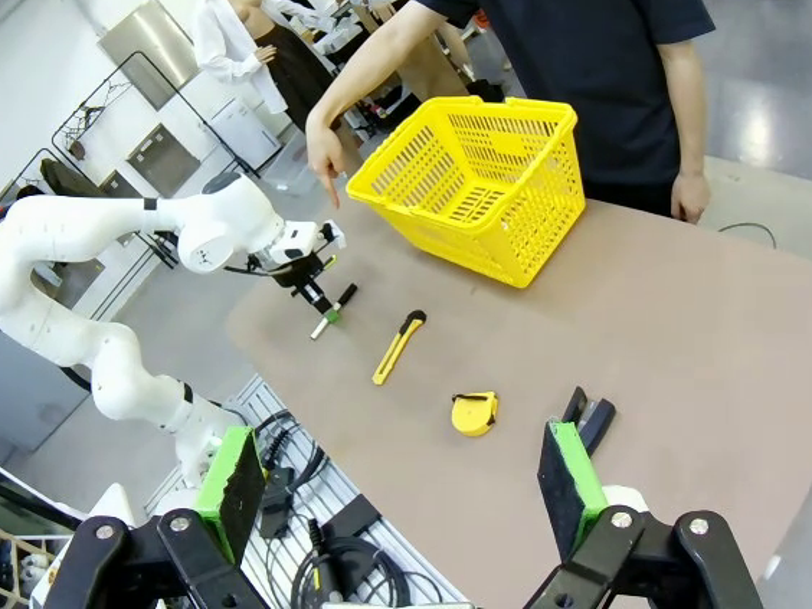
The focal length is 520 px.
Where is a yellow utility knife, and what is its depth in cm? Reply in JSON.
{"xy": [415, 320], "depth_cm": 87.0}
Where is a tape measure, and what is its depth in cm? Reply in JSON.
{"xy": [472, 408], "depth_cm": 68.3}
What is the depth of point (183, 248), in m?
0.803
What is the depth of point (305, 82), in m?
2.354
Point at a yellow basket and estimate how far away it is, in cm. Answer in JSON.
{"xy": [475, 177], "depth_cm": 101.2}
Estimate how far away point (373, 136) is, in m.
3.311
